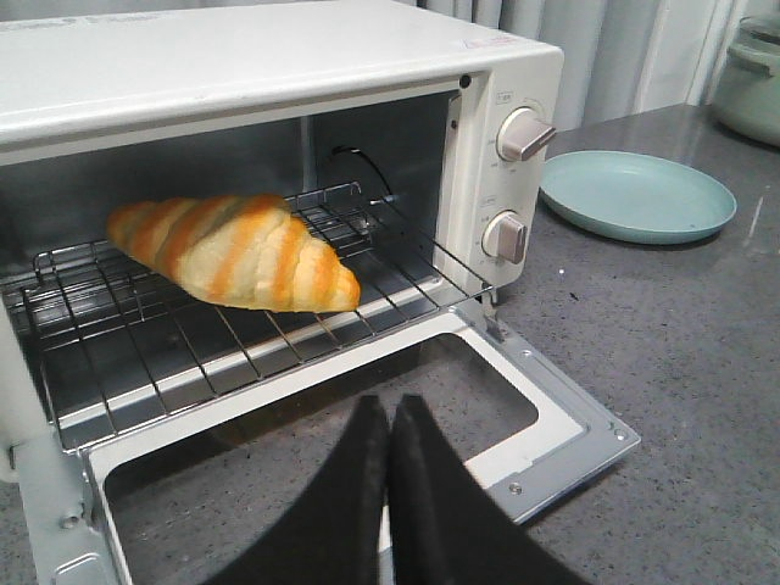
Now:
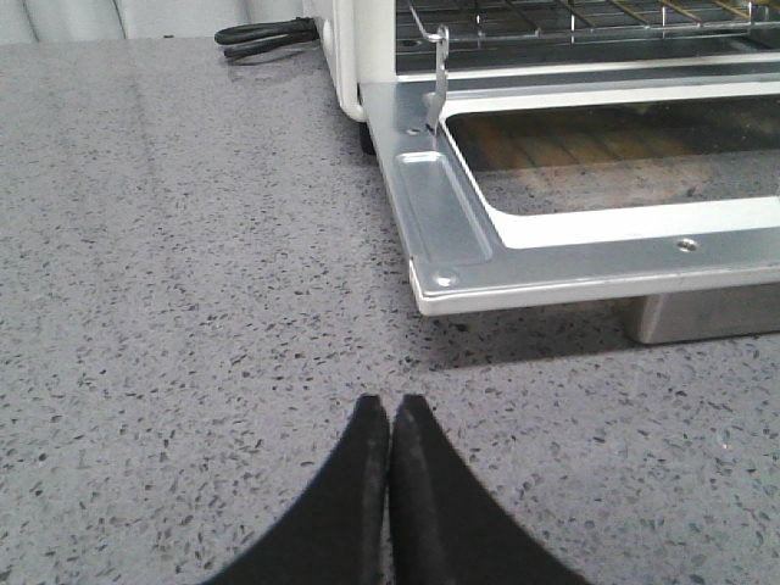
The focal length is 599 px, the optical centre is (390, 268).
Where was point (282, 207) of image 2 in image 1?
out of view
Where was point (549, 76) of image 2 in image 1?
[201, 384]
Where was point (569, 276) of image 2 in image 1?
out of view
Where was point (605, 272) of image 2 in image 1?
out of view
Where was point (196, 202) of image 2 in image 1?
out of view
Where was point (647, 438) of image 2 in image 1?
out of view
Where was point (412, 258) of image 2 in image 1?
out of view
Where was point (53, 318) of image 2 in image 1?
out of view
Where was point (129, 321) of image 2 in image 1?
out of view
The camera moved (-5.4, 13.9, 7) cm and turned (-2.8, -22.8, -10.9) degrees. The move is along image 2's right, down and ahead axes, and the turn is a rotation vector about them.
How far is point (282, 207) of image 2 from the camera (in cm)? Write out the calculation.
In image 1: out of view, so can't triangulate
Depth by eye ≈ 28.6 cm
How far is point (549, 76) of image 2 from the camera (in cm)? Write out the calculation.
In image 1: (201, 384)
Lens distortion: small
Corrected for the turn = (201, 384) rotated by (2.8, 22.8, 10.9) degrees = (430, 335)
Parallax in y = 335 - 76 = 259 px
Pixels from centre = 335 - 268 = 67 px
Depth = (focal length * move down - pixels from centre * move ahead) / parallax = (599 * 13.9 - 67 * 7) / 259 = (8326.1 - 469) / 259 = 7857.1 / 259 = 30.3 cm
